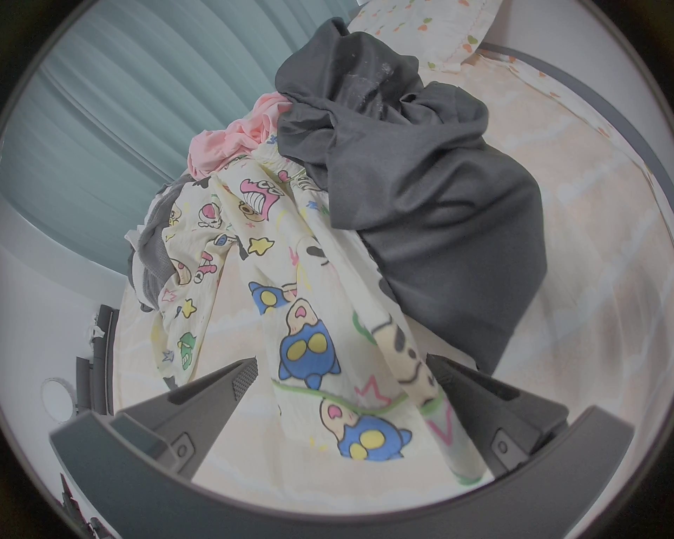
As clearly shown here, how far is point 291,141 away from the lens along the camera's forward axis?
0.134m

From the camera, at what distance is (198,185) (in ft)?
0.651

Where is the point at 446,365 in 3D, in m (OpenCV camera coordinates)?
(0.051, 0.045, 0.070)

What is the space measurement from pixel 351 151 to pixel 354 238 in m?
0.048

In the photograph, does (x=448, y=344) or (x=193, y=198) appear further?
(x=193, y=198)

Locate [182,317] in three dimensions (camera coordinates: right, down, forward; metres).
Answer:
(-0.190, 0.059, 0.179)

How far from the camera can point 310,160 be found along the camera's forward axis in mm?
125

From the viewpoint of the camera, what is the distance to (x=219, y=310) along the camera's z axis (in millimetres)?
177

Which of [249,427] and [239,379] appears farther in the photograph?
[249,427]

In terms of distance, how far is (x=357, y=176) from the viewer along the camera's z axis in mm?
87

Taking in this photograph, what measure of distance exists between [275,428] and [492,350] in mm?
152

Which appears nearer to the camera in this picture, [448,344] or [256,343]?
[448,344]

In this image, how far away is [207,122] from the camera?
79.1 centimetres

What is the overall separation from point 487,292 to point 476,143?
0.080 m

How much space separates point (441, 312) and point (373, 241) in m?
0.056

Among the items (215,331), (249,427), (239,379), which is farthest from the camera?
(215,331)

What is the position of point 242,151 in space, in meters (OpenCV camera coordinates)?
(-0.129, -0.163, 0.206)

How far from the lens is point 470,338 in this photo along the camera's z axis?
79mm

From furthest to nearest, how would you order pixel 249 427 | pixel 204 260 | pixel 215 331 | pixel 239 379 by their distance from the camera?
1. pixel 204 260
2. pixel 215 331
3. pixel 249 427
4. pixel 239 379

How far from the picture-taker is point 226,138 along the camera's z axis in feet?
0.651

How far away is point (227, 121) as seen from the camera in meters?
0.837

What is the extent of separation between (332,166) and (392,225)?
4.6cm
